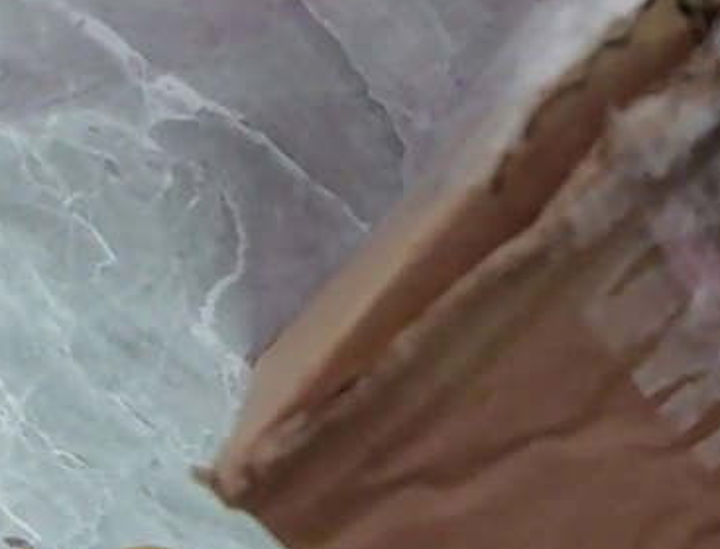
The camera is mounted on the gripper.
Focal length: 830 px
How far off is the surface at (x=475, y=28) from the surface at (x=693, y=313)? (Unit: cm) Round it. about 17 cm
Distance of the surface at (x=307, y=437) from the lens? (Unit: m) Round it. about 0.07 m
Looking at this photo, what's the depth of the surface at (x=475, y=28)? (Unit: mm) about 237 mm
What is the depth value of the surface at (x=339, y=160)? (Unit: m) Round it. about 0.23 m
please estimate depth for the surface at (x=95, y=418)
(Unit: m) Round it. about 0.22 m
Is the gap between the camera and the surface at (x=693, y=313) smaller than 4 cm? nope
